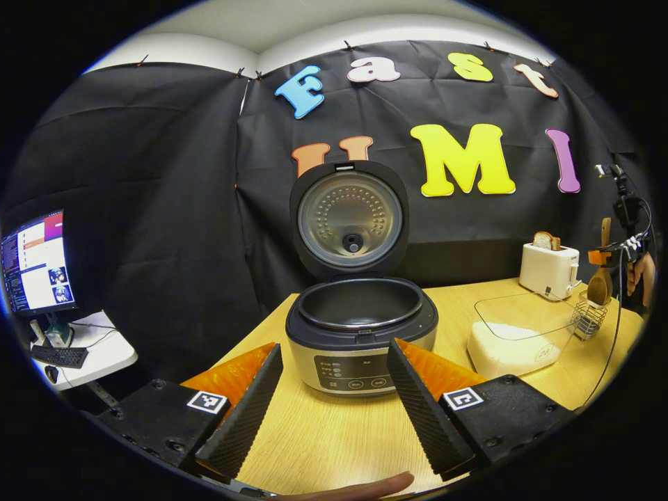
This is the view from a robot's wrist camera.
Query: Please tell me the depth of pixel x=521, y=244 as seen from the camera. (in meters)
Result: 0.554
Query: Can you measure the rice cooker located at x=360, y=327 to pixel x=420, y=163? (in meters)
Result: 0.626
Query: Which lies at the greater depth: pixel x=170, y=163 or the rice cooker located at x=360, y=327?
Result: pixel x=170, y=163
